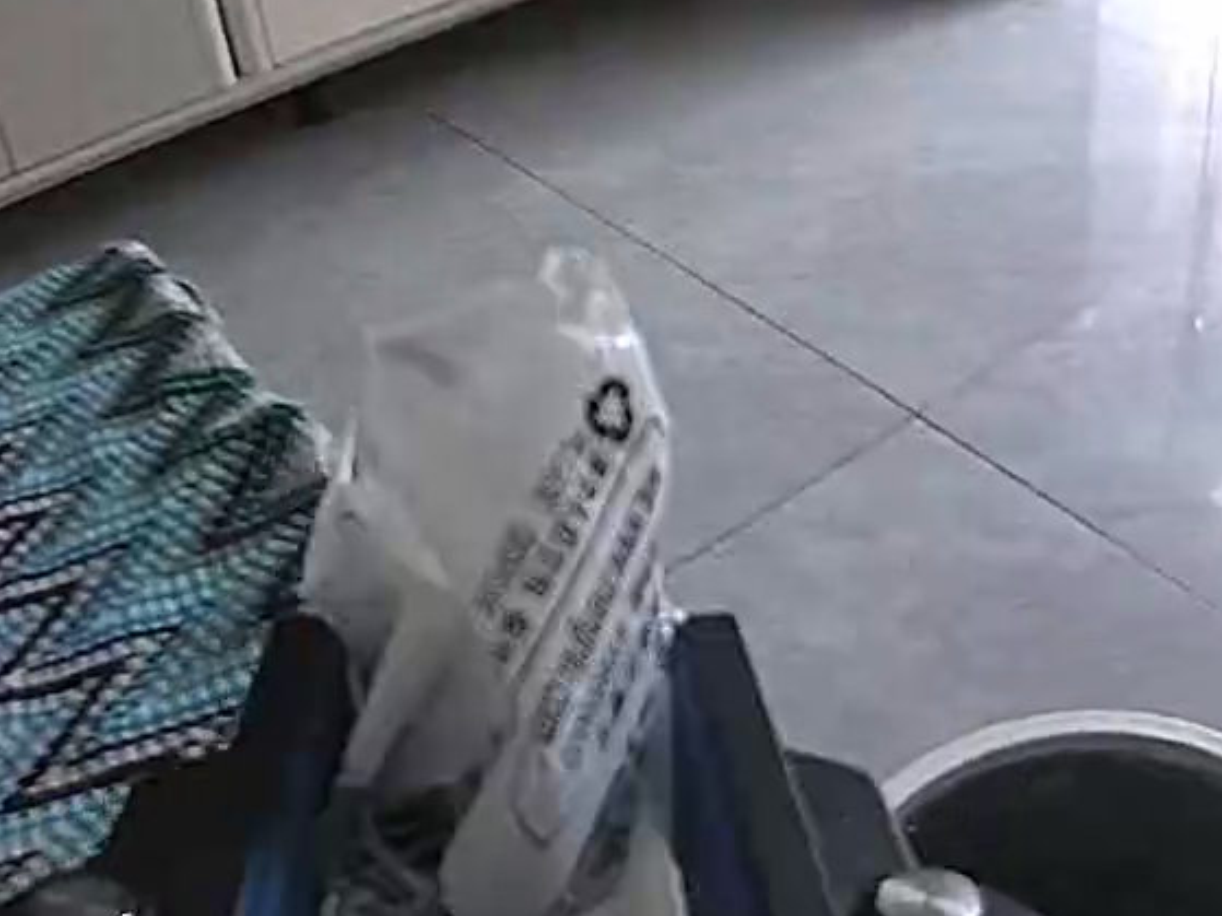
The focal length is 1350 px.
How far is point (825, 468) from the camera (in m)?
1.09
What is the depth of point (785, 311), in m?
1.28
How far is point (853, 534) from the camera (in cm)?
101.7
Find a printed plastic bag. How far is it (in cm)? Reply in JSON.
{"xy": [482, 560], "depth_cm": 10.2}
